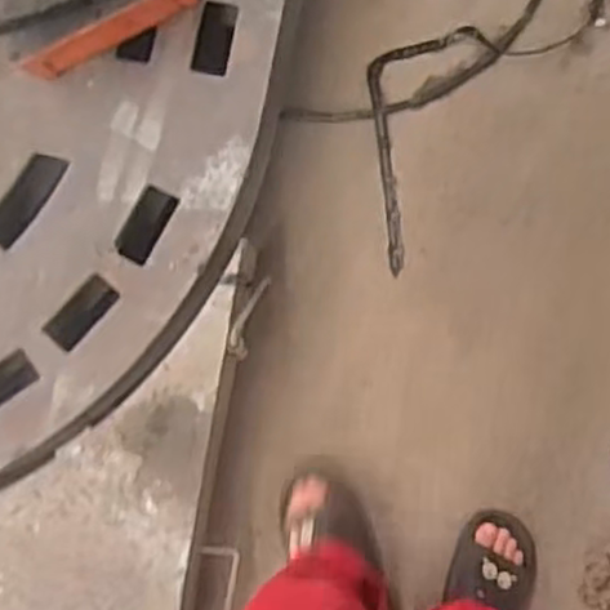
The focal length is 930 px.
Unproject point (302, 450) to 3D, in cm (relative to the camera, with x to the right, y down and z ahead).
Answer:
(0.1, 21.5, 141.8)

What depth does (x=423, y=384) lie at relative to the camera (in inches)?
55.46

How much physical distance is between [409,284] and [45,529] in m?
0.606

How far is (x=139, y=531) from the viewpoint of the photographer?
1310 millimetres

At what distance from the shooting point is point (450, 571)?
137.9 centimetres

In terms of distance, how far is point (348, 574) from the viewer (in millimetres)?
1256

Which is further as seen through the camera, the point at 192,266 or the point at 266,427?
the point at 266,427

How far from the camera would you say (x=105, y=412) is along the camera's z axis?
131.9cm

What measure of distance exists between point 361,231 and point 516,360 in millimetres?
311

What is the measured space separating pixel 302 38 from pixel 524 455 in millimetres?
706

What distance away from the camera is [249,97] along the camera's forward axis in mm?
1293

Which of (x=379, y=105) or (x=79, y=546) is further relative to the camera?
(x=379, y=105)

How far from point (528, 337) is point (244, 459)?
46.5cm

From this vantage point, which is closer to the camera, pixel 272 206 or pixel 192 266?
pixel 192 266

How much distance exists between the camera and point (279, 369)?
1442 millimetres

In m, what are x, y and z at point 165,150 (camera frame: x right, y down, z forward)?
(-0.186, -0.214, 1.308)

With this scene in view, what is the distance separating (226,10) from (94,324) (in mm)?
478

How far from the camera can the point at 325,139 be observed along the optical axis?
1453 millimetres

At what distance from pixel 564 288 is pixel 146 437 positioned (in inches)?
25.28

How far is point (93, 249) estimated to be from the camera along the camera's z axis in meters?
1.313

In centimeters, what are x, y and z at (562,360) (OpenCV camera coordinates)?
(39.1, 8.5, 137.5)
